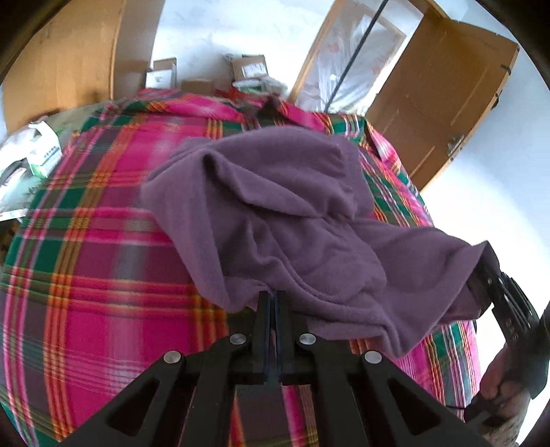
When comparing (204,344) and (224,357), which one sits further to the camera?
(204,344)

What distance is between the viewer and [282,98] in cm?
119.2

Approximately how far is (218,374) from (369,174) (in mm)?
462

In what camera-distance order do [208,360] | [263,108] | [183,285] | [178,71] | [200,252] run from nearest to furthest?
1. [208,360]
2. [200,252]
3. [183,285]
4. [263,108]
5. [178,71]

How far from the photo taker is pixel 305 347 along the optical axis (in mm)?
71

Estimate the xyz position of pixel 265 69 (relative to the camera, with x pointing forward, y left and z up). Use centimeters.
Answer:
(88.9, 3.7, 95.6)

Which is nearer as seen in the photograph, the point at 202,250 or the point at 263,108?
the point at 202,250

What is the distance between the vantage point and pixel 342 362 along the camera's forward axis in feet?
0.206

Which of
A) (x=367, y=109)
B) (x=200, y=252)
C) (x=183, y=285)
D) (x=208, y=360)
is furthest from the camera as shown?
(x=367, y=109)

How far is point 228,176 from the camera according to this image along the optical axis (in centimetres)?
12.0

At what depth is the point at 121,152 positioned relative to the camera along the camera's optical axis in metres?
0.217

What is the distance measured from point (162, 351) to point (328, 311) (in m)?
0.122

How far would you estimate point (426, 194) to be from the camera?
125.0 cm

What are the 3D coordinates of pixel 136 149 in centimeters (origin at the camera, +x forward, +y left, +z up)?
(22.9, 19.0, 12.8)

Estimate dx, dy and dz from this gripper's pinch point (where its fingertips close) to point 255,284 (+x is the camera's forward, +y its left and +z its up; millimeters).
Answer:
(-11, 10, 10)

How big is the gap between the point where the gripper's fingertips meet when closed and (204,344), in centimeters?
6.8

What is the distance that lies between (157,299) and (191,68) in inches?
54.03

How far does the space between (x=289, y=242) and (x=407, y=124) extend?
160.6 centimetres

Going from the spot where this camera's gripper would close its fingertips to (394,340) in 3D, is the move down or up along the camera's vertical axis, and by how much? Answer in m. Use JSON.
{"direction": "down", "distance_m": 0.037}

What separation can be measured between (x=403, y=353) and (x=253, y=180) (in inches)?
6.50

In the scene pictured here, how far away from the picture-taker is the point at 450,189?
3.407 ft

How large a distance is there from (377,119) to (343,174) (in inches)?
70.71

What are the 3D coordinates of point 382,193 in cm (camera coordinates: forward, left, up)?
(37.8, -22.2, 9.7)

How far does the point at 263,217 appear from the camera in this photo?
0.446 feet

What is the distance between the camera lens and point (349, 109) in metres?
1.559

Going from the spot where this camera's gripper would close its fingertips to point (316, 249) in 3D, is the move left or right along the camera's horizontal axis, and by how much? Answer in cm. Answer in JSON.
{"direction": "right", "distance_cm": 3.0}

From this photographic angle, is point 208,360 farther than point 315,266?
No
